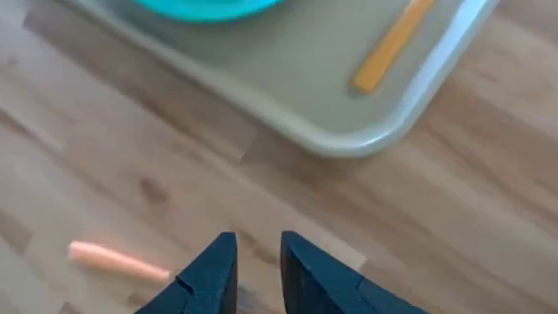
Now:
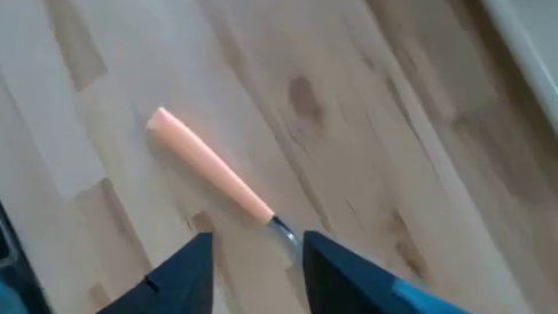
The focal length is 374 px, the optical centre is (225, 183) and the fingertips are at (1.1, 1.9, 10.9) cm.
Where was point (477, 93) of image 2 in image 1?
[245, 134]
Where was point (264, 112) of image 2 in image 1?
[133, 212]
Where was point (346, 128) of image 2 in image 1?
[185, 195]
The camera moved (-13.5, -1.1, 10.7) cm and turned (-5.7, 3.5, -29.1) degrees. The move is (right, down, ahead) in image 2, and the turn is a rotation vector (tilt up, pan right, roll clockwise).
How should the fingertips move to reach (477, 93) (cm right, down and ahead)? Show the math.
Same point in image 1: (245, 134)
Lens distortion: small
Corrected for the turn = (245, 134) rotated by (5.7, -3.5, 29.1) degrees = (254, 108)
Disparity in x = 254 - 477 = -223 px
Pixels from centre = 254 - 225 = 29 px
Depth = (focal length × move right - pixels from centre × move ahead) / disparity = (374 × (-13.5) - 29 × 10.7) / (-223) = (-5049 - 310.3) / (-223) = -5359.3 / (-223) = 24.0 cm
Right of the camera ≈ 16.4 cm
Down from the camera ≈ -5.9 cm
Offset = (right, down, depth) - fingertips = (16.4, -5.9, 24.0) - (1.1, 1.9, 10.9) = (15.3, -7.8, 13.1) cm
Between the fingers? no
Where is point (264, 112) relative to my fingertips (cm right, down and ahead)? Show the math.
Same point in image 1: (133, 212)
Lens distortion: small
Corrected for the turn = (133, 212) rotated by (5.7, -3.5, 29.1) degrees = (116, 121)
Disparity in x = 116 - 264 = -148 px
Pixels from centre = 116 - 225 = -109 px
Depth = (focal length × move right - pixels from centre × move ahead) / disparity = (374 × (-13.5) - (-109) × 10.7) / (-148) = (-5049 - (-1166.3)) / (-148) = -3882.7 / (-148) = 26.2 cm
Right of the camera = (x - centre x) × depth / focal length = (264 - 225) × 26.2 / 374 = 2.7 cm
Down from the camera = (y - centre y) × depth / focal length = (112 - 183) × 26.2 / 374 = -5.0 cm
Offset = (right, down, depth) - fingertips = (2.7, -5.0, 26.2) - (1.1, 1.9, 10.9) = (1.6, -6.9, 15.3) cm
Between the fingers? no
